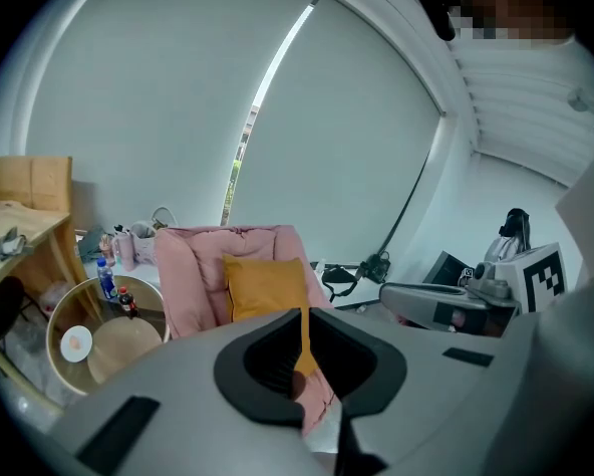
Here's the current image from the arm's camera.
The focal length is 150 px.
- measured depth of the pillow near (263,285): 0.46 m
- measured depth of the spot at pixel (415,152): 1.17 m
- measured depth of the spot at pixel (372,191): 1.19 m
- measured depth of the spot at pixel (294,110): 0.71 m
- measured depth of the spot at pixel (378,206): 1.30 m
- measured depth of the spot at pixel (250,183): 0.81 m
